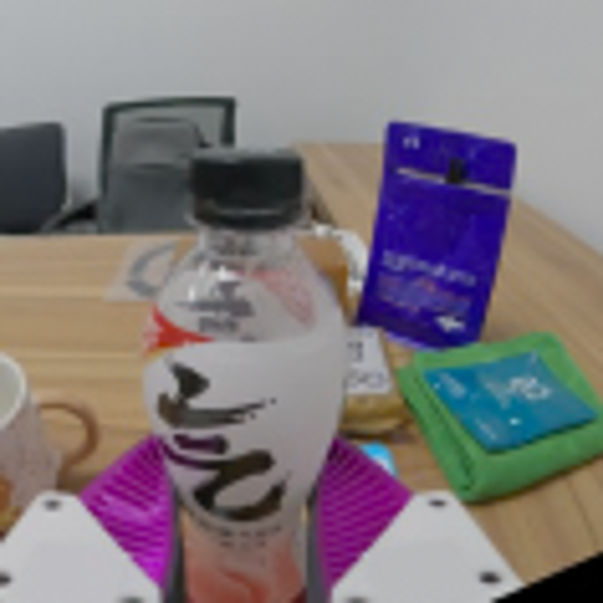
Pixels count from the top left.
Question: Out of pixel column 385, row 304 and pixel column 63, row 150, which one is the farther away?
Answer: Pixel column 63, row 150.

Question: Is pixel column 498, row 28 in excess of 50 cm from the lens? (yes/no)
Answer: Yes.

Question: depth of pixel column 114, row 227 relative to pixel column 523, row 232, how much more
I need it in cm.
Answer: 41.7 cm.

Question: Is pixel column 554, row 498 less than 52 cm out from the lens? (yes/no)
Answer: Yes.

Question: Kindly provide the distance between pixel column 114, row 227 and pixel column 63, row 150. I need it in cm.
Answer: 46.9 cm.

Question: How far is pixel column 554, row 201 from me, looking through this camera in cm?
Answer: 79.3 cm.

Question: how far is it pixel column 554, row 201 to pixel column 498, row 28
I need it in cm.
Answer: 44.9 cm.

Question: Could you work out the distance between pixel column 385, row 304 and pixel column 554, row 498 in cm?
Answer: 23.7 cm.

